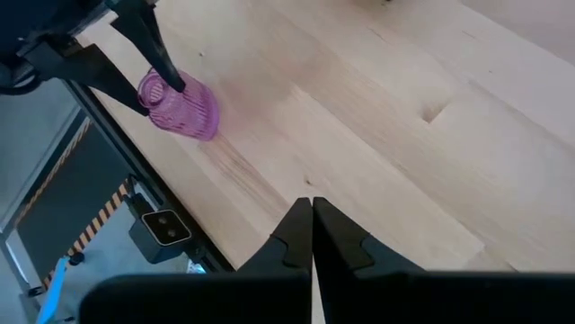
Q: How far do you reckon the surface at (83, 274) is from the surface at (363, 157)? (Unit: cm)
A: about 171.2 cm
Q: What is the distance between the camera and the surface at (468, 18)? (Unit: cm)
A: about 24.4 cm
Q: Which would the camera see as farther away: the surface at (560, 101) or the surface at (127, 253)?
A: the surface at (127, 253)
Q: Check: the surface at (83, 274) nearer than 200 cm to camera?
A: yep
